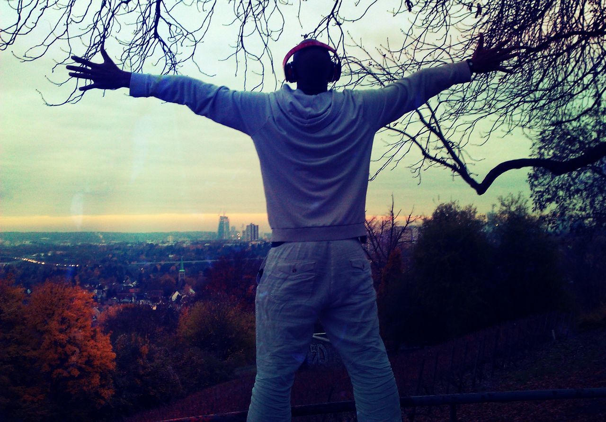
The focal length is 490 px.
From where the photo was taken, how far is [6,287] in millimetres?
4484

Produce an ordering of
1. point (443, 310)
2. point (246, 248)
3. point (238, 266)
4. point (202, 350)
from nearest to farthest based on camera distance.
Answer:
point (246, 248) < point (238, 266) < point (202, 350) < point (443, 310)

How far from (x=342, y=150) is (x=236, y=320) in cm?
547

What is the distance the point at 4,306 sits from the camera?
15.1 feet

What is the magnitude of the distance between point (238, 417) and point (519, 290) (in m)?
13.8

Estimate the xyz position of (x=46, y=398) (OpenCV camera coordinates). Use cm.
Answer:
(-268, 195, 512)

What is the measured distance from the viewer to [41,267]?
4277mm

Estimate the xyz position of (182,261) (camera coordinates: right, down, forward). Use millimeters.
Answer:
(-1162, 490, 4746)

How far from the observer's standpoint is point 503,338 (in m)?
7.63

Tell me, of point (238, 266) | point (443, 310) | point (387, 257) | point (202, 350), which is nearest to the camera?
point (238, 266)

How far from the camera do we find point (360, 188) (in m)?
1.55

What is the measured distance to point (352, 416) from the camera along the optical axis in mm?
3371

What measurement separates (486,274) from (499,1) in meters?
11.9

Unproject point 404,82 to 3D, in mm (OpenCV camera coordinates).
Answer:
(341, -435, 1655)

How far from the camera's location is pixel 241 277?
6.25 metres

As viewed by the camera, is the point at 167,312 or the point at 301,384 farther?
the point at 167,312

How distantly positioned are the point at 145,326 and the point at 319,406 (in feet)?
16.3

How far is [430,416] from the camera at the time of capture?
3766mm

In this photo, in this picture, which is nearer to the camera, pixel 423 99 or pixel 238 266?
pixel 423 99

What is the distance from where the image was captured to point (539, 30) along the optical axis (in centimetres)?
358

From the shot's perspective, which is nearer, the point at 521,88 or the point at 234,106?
the point at 234,106

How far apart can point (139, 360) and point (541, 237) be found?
10.2m

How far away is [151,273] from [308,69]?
3.61 meters
